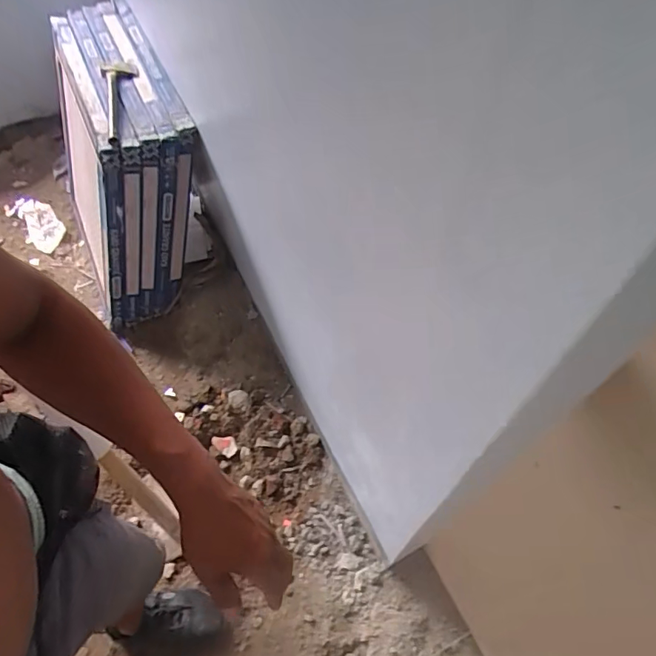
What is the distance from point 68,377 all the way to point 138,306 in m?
0.985

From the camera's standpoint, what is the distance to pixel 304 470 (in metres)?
1.229

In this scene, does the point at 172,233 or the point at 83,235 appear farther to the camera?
the point at 83,235

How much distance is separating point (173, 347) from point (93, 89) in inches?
25.58

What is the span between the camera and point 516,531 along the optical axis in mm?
1244

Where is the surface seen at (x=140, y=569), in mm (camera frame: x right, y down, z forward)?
(-264, 339, 684)

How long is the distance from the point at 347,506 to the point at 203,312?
0.670 metres

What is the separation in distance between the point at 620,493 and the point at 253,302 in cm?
107.0

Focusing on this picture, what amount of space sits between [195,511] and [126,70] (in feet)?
3.358

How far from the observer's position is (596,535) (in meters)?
1.225

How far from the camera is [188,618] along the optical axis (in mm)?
1041

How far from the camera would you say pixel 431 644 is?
1034 millimetres

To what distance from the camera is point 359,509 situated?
3.830ft

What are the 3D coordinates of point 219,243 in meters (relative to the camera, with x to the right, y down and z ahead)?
(-0.312, -0.242, 1.403)

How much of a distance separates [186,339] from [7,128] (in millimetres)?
1054

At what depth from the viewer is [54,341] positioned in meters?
0.416

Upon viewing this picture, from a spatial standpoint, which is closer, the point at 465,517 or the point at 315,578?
the point at 315,578

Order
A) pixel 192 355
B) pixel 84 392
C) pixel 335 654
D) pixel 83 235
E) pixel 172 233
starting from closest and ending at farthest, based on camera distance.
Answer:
pixel 84 392
pixel 335 654
pixel 172 233
pixel 192 355
pixel 83 235

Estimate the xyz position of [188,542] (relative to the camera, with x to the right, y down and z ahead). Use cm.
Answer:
(-12.2, 18.8, 42.6)

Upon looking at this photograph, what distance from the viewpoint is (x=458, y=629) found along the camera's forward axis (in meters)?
1.040

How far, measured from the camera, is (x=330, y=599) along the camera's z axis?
42.91 inches

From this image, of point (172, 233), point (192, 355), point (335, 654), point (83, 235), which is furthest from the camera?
point (83, 235)

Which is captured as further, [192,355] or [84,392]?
[192,355]
